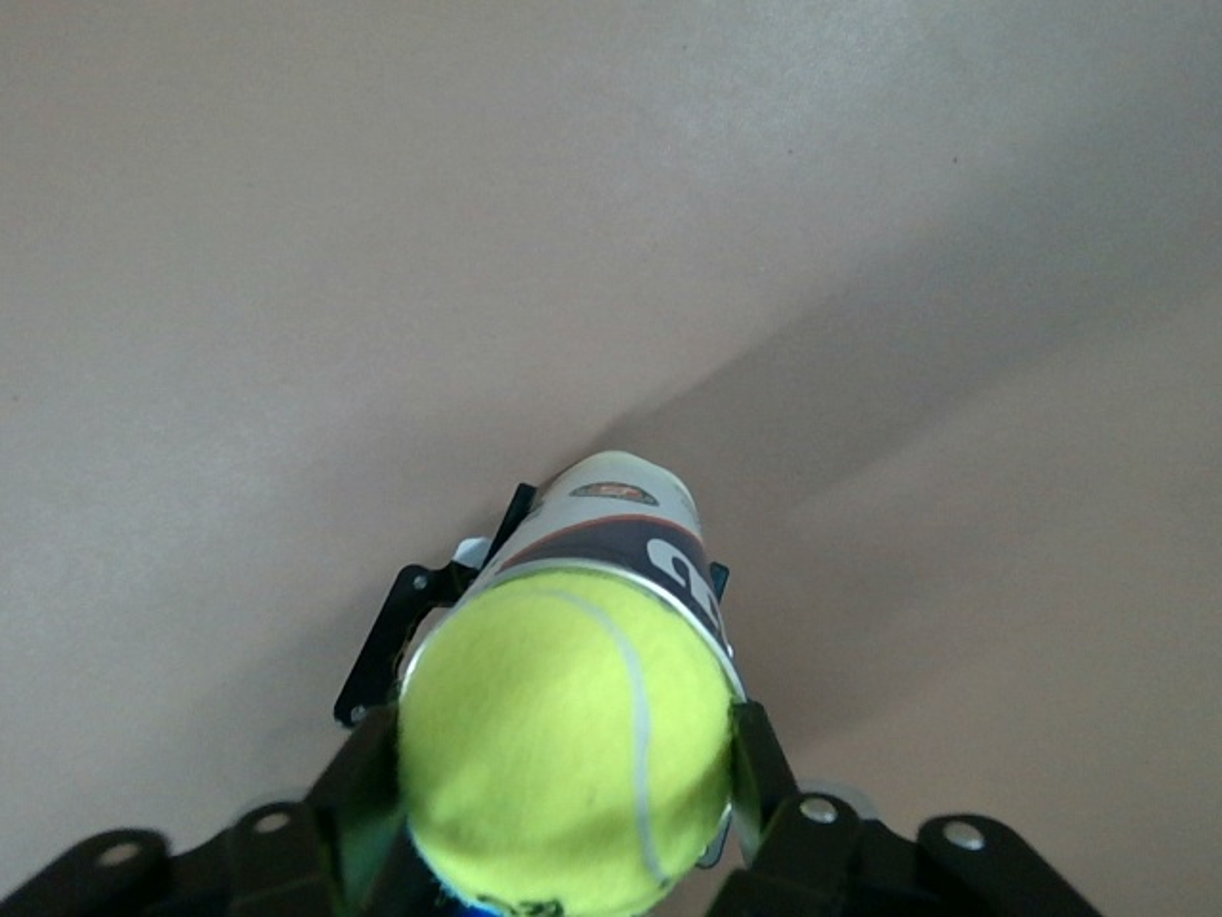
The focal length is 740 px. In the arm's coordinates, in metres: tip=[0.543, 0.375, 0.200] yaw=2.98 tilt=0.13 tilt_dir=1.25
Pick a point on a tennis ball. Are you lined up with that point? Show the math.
Tennis ball: at (568, 736)
Spot straight below the gripper: (566, 730)
Offset right in the picture ≈ 0.003 m
Offset up in the picture ≈ 0.020 m
Picture right, in the arm's axes = (cos(yaw), sin(yaw)) = (cos(2.98), sin(2.98)) = (-0.987, 0.161)
Picture up, in the arm's axes = (-sin(yaw), cos(yaw)) = (-0.161, -0.987)
Move = offset right · picture right + offset up · picture up = 0.003 · (-0.987, 0.161) + 0.020 · (-0.161, -0.987) = (-0.006, -0.019) m
Target = tip + move = (0.543, 0.375) + (-0.006, -0.019) = (0.537, 0.356) m
Distance to move = √((-0.006)² + (-0.019)²) = 0.01992 m
Lined up (within 0.02 m)? 0.01992 < 0.02, so yes
